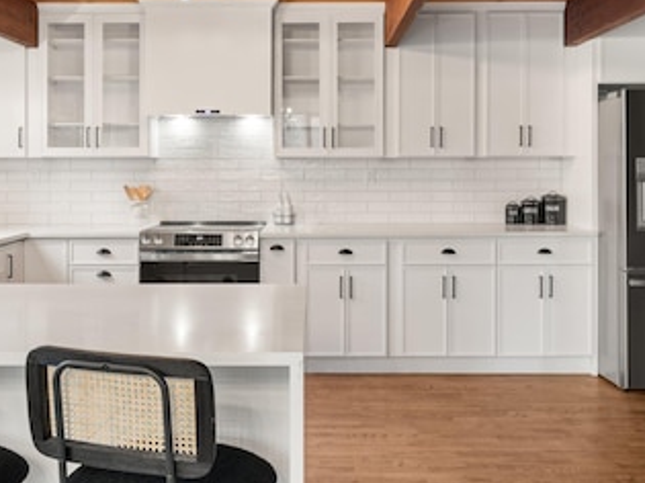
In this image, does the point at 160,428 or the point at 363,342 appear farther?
the point at 363,342

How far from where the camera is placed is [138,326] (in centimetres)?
211

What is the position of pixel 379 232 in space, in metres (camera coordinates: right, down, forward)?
(0.36, -0.06, 4.88)

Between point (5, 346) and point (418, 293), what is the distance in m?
3.31

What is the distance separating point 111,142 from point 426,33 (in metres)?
2.25

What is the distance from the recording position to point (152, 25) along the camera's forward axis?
4870mm

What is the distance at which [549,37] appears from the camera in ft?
16.5

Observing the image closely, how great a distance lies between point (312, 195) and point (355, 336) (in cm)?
110

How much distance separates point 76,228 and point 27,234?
37cm

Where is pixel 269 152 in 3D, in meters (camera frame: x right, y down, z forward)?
(-0.38, -0.63, 5.38)

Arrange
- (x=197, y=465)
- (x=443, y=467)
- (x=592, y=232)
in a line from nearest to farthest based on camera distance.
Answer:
1. (x=197, y=465)
2. (x=443, y=467)
3. (x=592, y=232)

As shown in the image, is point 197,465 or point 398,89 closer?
point 197,465

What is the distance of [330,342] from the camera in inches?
193

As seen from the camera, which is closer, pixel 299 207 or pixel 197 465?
pixel 197 465

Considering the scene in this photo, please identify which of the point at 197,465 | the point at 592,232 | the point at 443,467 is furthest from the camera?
the point at 592,232

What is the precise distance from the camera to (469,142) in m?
5.10

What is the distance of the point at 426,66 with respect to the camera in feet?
16.5

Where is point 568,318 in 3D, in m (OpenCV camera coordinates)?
(1.55, 0.47, 4.94)

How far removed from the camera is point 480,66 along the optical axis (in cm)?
504

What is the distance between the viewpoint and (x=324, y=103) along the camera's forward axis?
5060 mm

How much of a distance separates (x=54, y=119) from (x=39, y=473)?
11.3 feet

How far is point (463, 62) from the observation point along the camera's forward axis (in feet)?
16.5

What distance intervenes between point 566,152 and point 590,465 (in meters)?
2.29
